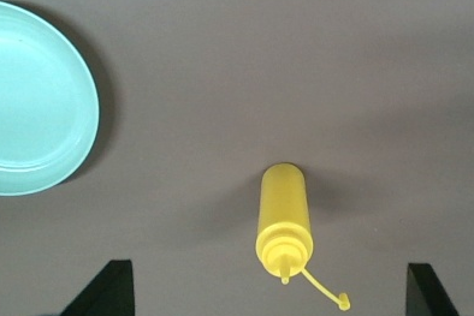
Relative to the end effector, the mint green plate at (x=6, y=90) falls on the left.
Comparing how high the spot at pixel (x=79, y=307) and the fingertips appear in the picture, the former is lower.
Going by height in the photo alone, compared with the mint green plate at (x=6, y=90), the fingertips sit lower.
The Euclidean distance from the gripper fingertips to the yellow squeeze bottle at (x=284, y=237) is 22.3 centimeters.
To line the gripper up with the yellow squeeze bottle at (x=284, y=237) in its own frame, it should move 0.4 centimeters left and 7.4 centimeters down.
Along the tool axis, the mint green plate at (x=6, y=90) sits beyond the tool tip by 31.1 centimeters.
